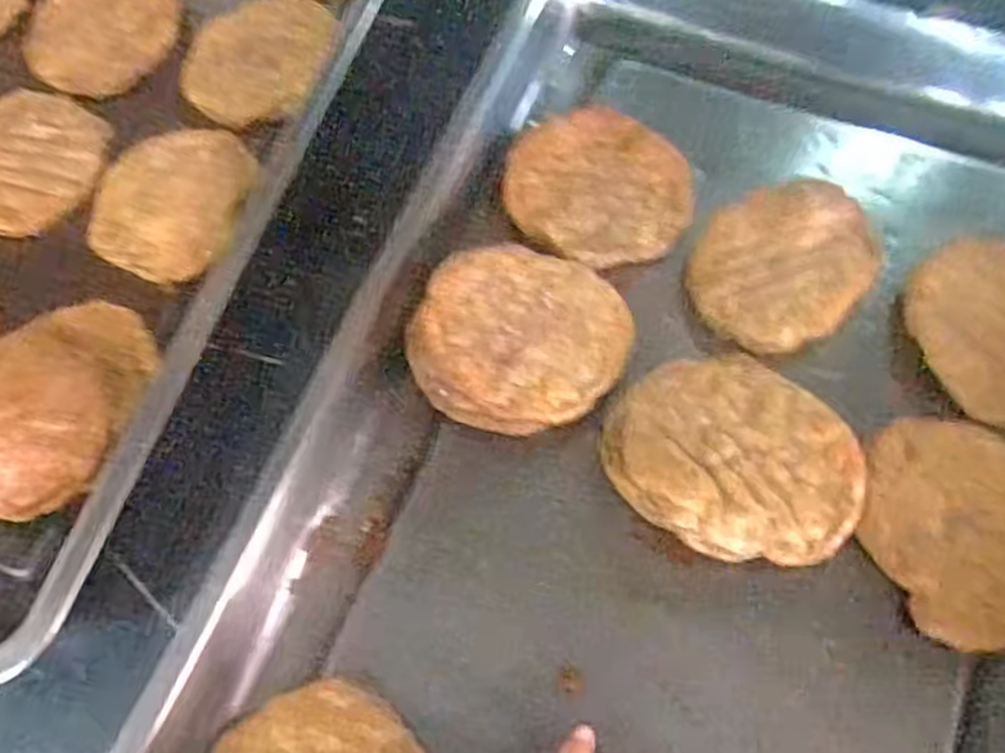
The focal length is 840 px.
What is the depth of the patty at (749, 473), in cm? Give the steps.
Endpoints: (600, 463), (866, 465)
Physical size ~ 13.2 cm
Apparent size = sqrt((866 - 600)**2 + (465 - 463)**2) = 266 px
Depth = focal length * physical size / apparent size = 840 * 13.2 / 266 = 41.7 cm
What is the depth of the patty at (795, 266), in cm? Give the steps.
Endpoints: (687, 266), (881, 266)
Physical size ~ 10.7 cm
Apparent size = 881 - 687 = 194 px
Depth = focal length * physical size / apparent size = 840 * 10.7 / 194 = 46.3 cm
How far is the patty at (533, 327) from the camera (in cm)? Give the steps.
Endpoints: (404, 339), (634, 339)
Physical size ~ 11.9 cm
Apparent size = 634 - 404 = 230 px
Depth = focal length * physical size / apparent size = 840 * 11.9 / 230 = 43.5 cm
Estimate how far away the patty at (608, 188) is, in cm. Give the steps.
Endpoints: (501, 188), (694, 188)
Physical size ~ 11.1 cm
Apparent size = 694 - 501 = 193 px
Depth = focal length * physical size / apparent size = 840 * 11.1 / 193 = 48.3 cm
